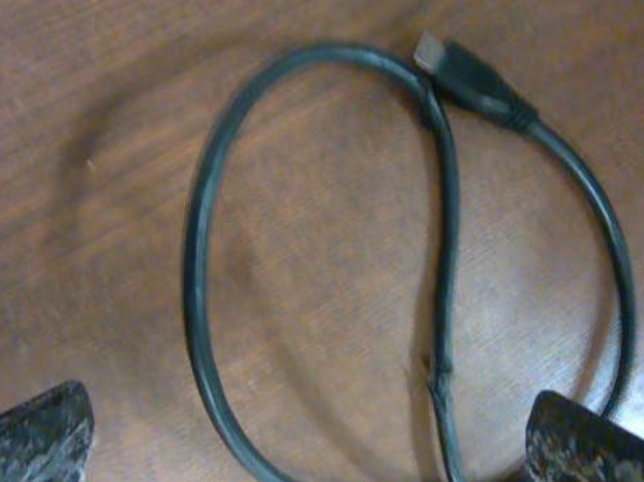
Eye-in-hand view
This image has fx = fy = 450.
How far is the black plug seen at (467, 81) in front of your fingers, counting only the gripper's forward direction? About 3.2 in along the axis.
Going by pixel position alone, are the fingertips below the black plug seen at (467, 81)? Yes.
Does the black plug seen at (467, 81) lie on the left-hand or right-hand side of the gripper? From what I can see, right.
